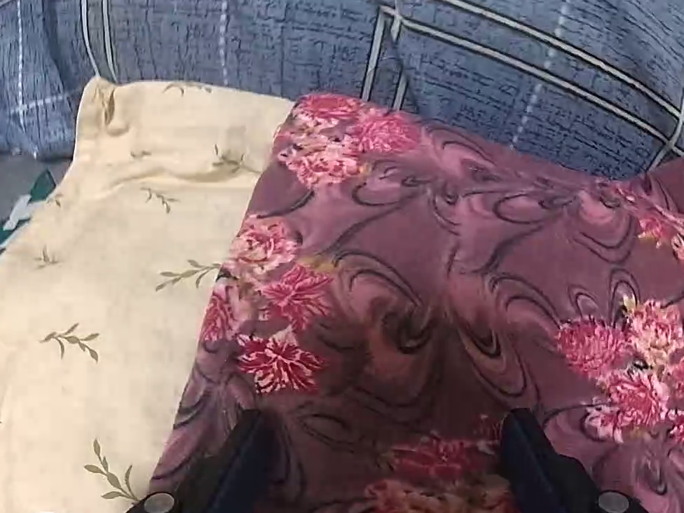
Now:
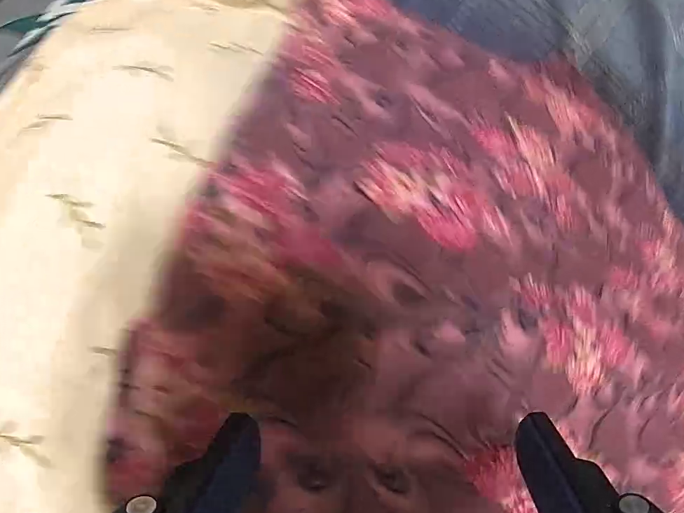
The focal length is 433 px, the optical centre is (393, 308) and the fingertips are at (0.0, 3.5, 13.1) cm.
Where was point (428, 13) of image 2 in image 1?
[466, 126]
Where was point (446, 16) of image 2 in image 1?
[496, 132]
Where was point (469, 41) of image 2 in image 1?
[535, 156]
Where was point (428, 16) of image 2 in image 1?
[466, 127]
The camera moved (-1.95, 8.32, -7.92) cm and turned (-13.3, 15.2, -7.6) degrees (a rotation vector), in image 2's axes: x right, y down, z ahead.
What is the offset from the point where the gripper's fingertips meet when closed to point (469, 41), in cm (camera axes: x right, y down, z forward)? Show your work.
Match in image 1: (535, 156)
Lens distortion: too large to triangulate
Depth ≈ 26.1 cm
Right of the camera ≈ 5.4 cm
Down from the camera ≈ -18.9 cm
Offset = (right, down, depth) - fingertips = (5.4, -18.9, 26.1) - (0.0, 3.5, 13.1) = (5.4, -22.4, 13.0) cm
Between the fingers? no
